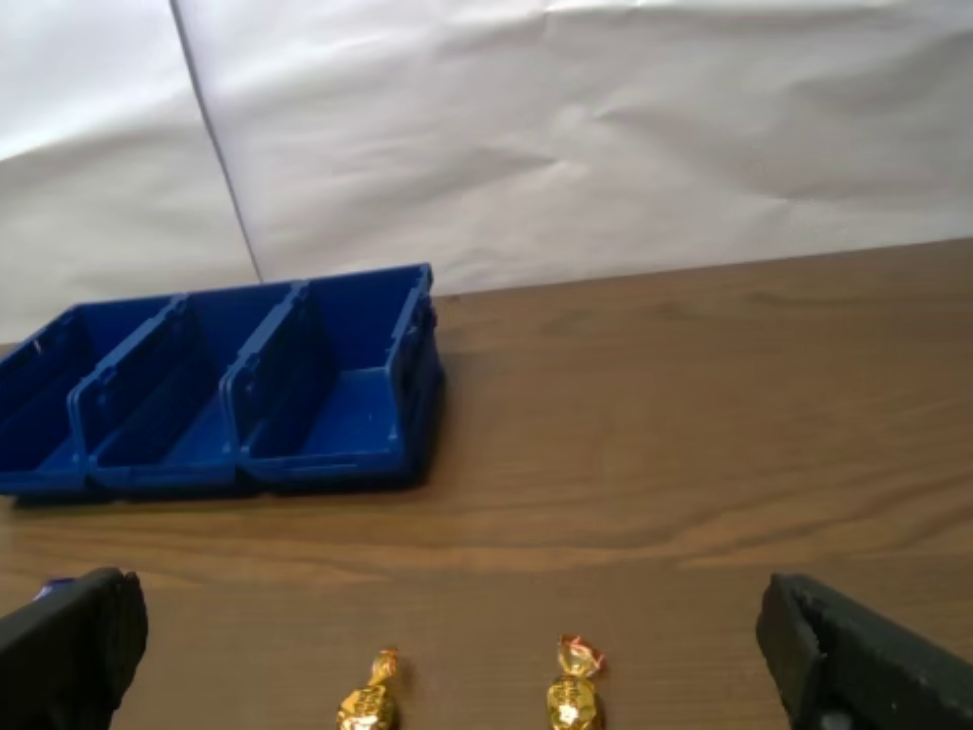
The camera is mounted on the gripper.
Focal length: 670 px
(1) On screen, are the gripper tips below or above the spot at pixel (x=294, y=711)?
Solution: Above
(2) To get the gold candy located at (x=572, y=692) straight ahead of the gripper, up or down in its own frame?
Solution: Down
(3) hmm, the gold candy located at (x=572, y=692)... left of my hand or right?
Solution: Right
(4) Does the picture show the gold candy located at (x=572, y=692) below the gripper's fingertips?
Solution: Yes
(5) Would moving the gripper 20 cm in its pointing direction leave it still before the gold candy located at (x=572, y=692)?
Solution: No
